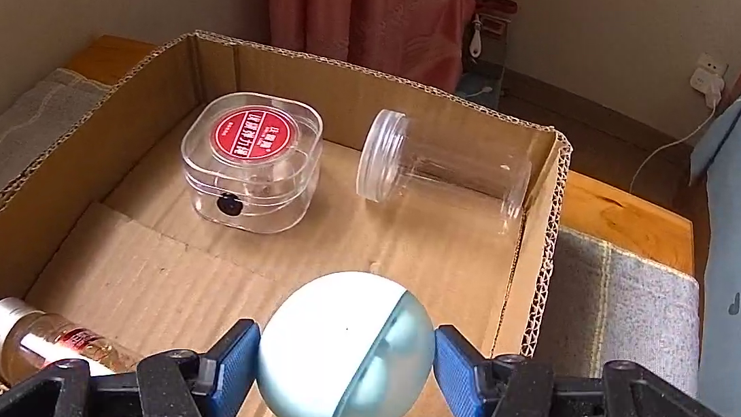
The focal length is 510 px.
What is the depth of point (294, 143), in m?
0.273
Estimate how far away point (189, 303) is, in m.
0.247
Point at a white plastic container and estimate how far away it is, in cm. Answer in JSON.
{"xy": [253, 150], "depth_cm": 26.7}
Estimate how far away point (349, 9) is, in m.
0.656
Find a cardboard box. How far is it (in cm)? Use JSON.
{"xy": [98, 236], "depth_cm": 26.6}
